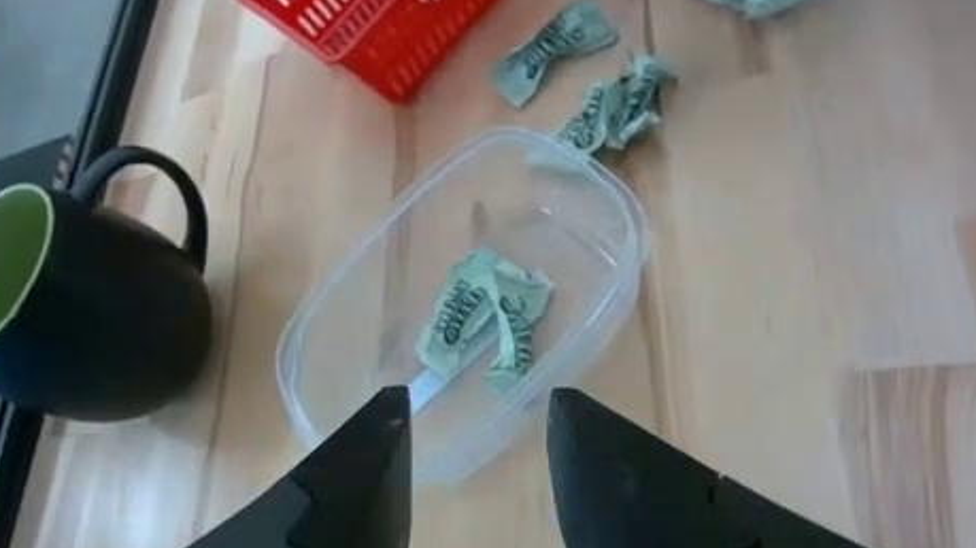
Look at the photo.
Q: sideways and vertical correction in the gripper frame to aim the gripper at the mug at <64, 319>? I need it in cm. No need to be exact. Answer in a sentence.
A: Aligning the claw with the mug at <64, 319> in gripper coordinates takes 16 cm left and 5 cm down.
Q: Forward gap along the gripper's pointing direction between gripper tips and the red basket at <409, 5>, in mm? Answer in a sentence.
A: The gripper's remaining advance to be level with the red basket at <409, 5> is 258 mm.
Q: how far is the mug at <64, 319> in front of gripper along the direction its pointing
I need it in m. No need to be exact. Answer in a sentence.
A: The forward distance from the fingertips along the tool axis to the mug at <64, 319> is 0.17 m.
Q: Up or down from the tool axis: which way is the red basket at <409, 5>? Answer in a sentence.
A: For pointing at the red basket at <409, 5>, the required vertical shift in the gripper's frame is up.
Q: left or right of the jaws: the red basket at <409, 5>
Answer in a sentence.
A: To center on the red basket at <409, 5>, the arm must translate left.
